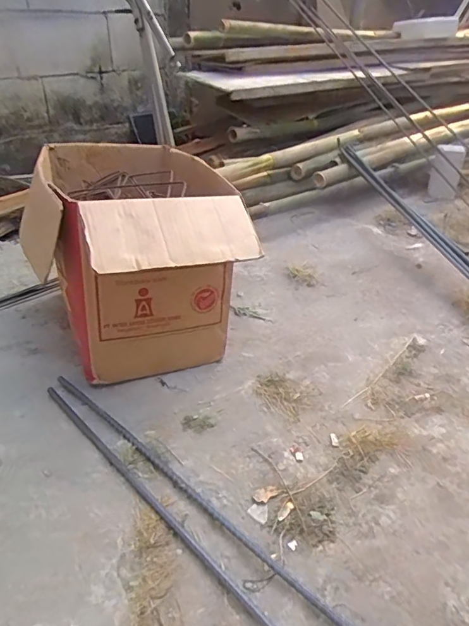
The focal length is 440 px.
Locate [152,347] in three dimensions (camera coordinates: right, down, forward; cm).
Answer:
(-14.4, 6.0, 77.8)

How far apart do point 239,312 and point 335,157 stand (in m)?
0.909

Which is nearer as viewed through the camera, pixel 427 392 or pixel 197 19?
pixel 427 392

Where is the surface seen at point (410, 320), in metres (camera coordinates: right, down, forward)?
(0.400, 0.018, 1.010)

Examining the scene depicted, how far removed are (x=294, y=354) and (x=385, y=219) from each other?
2.934 feet

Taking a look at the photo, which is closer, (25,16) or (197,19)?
(25,16)

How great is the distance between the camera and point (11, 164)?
1.604m

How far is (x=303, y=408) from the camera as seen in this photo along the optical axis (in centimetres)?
76.9

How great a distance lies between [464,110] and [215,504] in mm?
2601

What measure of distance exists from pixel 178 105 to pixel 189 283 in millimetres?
1516

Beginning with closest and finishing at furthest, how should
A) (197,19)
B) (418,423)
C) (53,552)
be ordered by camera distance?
(53,552) < (418,423) < (197,19)

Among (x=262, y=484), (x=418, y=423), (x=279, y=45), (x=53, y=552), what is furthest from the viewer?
(x=279, y=45)

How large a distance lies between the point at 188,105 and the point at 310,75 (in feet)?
1.839

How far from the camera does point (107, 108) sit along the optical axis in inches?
69.43

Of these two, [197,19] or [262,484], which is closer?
[262,484]

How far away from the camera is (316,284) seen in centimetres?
115.5

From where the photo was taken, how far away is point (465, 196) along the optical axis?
1.791 metres

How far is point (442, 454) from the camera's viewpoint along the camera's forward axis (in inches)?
27.51

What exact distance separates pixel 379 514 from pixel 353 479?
0.059 meters

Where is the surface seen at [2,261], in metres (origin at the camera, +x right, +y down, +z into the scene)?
(-0.613, -0.136, 1.176)

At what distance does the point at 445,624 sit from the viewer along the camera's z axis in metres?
0.497

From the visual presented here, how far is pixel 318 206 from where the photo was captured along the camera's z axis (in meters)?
1.615

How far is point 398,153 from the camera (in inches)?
71.81
